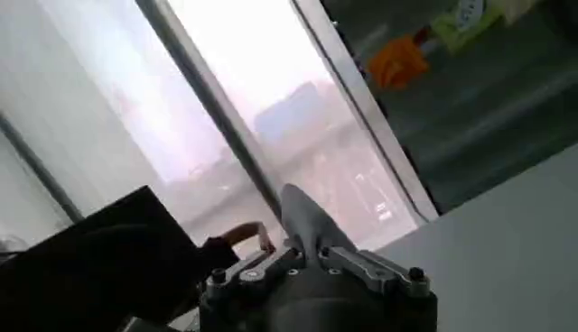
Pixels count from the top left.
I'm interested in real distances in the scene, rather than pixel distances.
* **direct distance pixel [452, 299]–pixel [443, 88]:** 1.2 m.
* **pixel [221, 243] depth estimate:** 1.7 m.
* **pixel [259, 94] range from camera:** 1.7 m.
* **pixel [498, 39]-pixel [103, 67] closer to camera:** Pixel [498, 39].
* **depth to pixel [452, 299]:** 0.4 m.
